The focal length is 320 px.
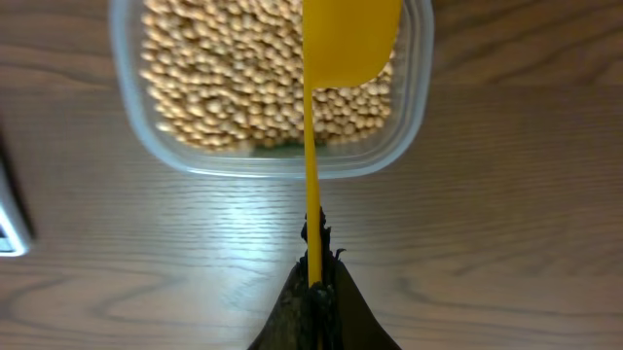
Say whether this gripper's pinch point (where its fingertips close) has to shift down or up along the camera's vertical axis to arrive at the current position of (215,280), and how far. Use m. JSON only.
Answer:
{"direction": "down", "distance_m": 0.070}

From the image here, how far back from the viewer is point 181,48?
0.551 ft

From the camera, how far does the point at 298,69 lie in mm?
180

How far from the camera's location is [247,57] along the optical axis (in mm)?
177

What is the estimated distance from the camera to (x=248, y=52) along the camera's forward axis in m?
0.176

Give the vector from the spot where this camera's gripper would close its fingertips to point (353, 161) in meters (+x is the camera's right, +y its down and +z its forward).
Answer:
(0.027, -0.042, 0.091)

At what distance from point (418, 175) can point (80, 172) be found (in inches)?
11.20

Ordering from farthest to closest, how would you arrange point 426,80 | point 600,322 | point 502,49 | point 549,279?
1. point 600,322
2. point 549,279
3. point 502,49
4. point 426,80

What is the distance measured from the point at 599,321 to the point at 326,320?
1.351ft

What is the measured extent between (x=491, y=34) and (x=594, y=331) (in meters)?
0.336

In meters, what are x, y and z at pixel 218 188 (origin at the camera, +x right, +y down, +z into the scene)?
(-0.077, 0.013, 0.270)

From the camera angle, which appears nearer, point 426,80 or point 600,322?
point 426,80

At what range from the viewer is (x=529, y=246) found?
0.956 ft

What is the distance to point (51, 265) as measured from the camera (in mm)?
302

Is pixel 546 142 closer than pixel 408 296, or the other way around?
pixel 546 142

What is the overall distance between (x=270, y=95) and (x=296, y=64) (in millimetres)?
23

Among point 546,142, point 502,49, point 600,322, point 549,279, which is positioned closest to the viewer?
point 502,49

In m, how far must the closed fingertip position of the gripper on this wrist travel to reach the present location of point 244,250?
0.211

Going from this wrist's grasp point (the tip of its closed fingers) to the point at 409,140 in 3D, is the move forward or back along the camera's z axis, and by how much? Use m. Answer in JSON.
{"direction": "forward", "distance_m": 0.080}

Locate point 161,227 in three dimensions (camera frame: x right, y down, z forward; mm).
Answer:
(-133, 49, 285)

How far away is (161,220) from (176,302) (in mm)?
98

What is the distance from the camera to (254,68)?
0.178m

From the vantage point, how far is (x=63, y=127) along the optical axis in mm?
249

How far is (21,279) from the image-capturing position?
0.309 m

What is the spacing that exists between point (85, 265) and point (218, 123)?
233 millimetres

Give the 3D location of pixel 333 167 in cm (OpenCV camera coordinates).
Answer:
(1.4, -0.3, 18.4)

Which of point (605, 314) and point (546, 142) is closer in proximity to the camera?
point (546, 142)
